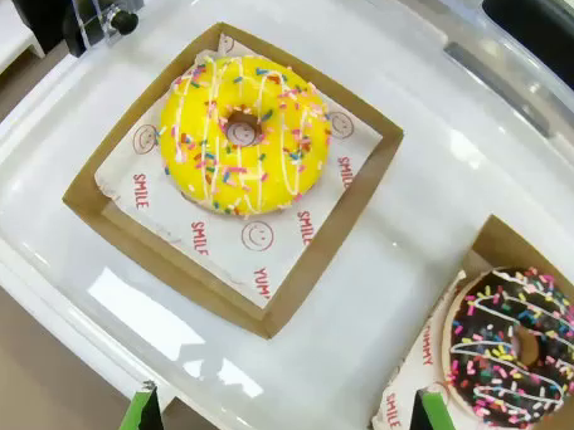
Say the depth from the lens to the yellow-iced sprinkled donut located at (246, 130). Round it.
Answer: approx. 25 centimeters
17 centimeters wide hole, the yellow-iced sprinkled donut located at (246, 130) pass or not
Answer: yes
